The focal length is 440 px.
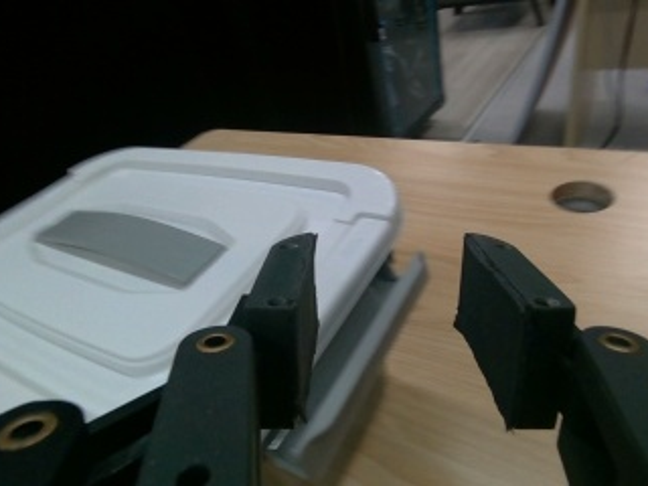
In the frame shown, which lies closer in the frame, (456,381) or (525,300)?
(525,300)

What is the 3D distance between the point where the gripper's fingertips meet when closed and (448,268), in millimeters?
237

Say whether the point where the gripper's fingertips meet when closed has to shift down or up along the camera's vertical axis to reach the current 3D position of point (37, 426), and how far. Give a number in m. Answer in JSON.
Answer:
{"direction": "down", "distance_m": 0.016}

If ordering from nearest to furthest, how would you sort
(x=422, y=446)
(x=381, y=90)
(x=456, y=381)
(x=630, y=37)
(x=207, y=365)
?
(x=207, y=365) < (x=422, y=446) < (x=456, y=381) < (x=630, y=37) < (x=381, y=90)

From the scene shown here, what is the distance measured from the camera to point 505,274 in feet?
0.265

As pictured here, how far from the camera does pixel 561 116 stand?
5.680 feet

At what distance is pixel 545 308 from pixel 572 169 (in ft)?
1.275

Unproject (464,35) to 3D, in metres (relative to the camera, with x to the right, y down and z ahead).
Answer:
(0.967, -1.426, 2.951)

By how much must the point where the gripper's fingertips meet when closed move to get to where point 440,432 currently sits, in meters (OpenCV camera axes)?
(0.047, 0.097, 0.124)

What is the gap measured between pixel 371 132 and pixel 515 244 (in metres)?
1.282

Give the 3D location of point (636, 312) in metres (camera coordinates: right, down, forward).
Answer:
(0.196, 0.044, 0.261)

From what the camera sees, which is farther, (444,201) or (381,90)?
(381,90)

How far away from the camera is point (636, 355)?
6.2 centimetres

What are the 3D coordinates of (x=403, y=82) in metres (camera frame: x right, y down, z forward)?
(0.318, -0.637, 1.722)

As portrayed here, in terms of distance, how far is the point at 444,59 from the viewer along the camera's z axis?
2636 mm

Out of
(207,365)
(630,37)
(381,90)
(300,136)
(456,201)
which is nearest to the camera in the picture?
(207,365)

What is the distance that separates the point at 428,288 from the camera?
323mm

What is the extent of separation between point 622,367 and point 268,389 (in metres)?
0.054

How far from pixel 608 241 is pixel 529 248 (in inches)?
2.21

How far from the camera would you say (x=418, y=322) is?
0.299 meters

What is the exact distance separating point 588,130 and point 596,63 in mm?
349

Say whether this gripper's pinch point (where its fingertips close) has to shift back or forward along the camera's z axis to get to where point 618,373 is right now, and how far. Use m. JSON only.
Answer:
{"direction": "back", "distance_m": 0.053}

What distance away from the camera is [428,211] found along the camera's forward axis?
1.310 ft

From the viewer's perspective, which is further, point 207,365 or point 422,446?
point 422,446

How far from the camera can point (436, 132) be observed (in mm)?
1905

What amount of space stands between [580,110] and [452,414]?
5.053ft

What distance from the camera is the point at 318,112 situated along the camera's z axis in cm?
150.2
